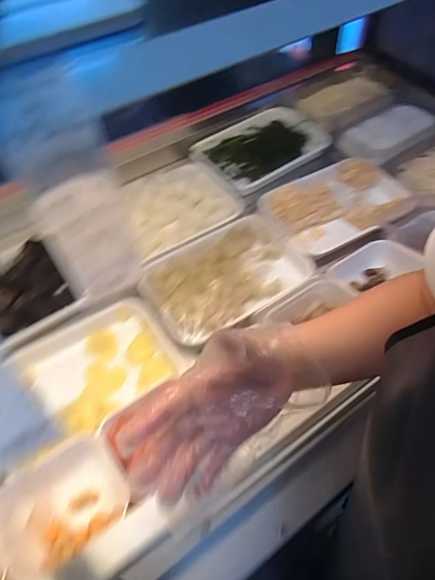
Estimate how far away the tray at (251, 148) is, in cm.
108.9
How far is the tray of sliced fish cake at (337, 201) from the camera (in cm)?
95.8
